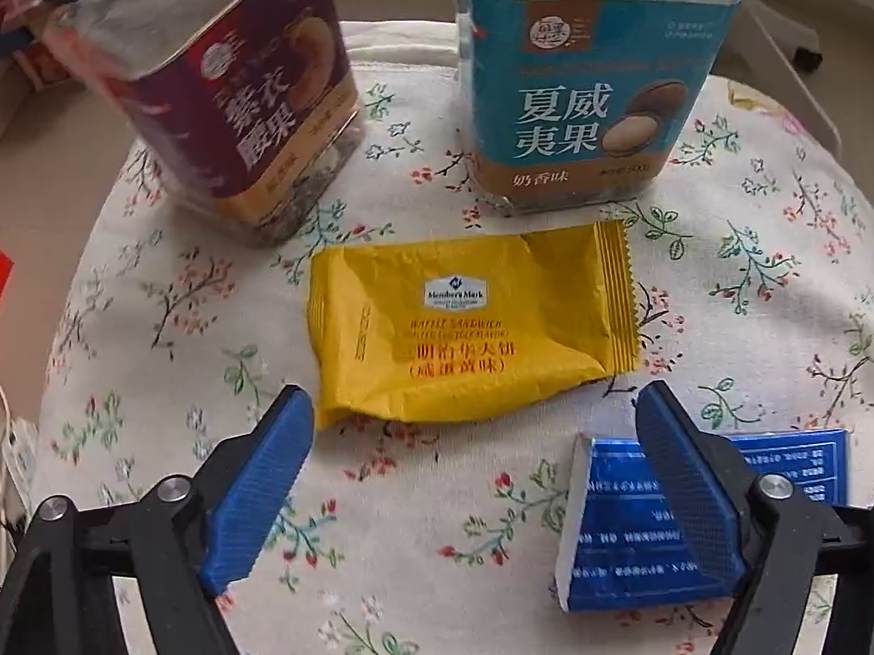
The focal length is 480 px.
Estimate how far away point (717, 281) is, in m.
0.199
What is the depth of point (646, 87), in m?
0.152
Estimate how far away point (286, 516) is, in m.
0.156
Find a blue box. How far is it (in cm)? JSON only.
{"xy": [639, 520], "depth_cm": 12.3}
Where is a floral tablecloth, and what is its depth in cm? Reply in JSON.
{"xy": [408, 566], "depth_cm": 14.8}
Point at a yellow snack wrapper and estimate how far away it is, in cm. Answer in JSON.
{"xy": [470, 324], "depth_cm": 17.5}
